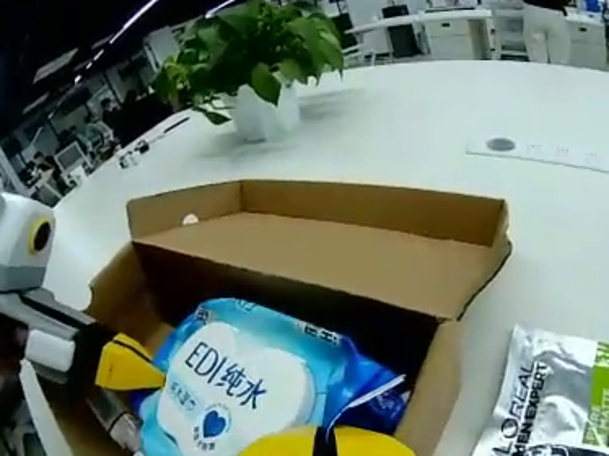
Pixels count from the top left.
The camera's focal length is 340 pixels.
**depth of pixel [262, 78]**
21.0 in

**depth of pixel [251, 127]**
26.8 in

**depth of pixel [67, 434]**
5.7 in

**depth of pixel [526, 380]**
6.5 in

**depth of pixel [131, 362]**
7.4 in

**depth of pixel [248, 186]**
15.9 in

